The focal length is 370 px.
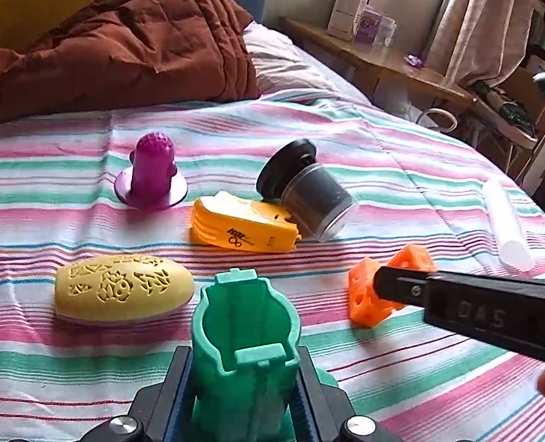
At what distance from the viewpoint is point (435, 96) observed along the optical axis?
37.80 inches

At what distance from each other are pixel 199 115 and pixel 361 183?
0.578 ft

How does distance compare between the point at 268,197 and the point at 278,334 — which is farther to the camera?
the point at 268,197

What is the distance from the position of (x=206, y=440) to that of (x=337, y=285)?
0.158 meters

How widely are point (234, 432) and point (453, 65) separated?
5.425 ft

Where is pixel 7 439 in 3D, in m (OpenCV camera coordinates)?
(-0.110, 0.090, 0.102)

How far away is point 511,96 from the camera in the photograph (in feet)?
5.054

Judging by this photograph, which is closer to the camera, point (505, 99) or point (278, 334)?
point (278, 334)

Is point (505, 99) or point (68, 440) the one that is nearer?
point (68, 440)

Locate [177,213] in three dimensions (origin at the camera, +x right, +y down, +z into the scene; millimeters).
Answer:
(-67, -6, 253)

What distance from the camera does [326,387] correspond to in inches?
3.53

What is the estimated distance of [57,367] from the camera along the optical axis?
139mm

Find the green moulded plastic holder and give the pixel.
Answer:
(244,348)

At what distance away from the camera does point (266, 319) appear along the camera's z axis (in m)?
0.110

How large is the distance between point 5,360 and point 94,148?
205 millimetres

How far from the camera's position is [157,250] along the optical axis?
21.8cm

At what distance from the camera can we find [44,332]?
14.9 cm

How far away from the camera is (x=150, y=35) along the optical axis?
385 millimetres
